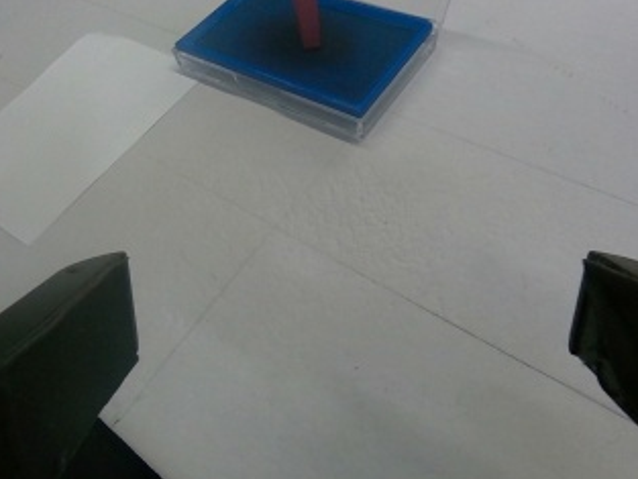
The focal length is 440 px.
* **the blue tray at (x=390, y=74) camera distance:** 236 mm
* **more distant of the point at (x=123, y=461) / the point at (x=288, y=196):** the point at (x=288, y=196)
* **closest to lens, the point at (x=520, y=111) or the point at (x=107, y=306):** the point at (x=107, y=306)
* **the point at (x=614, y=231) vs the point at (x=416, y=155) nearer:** the point at (x=614, y=231)
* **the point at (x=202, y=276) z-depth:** 201 mm
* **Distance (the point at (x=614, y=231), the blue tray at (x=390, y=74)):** 131 mm
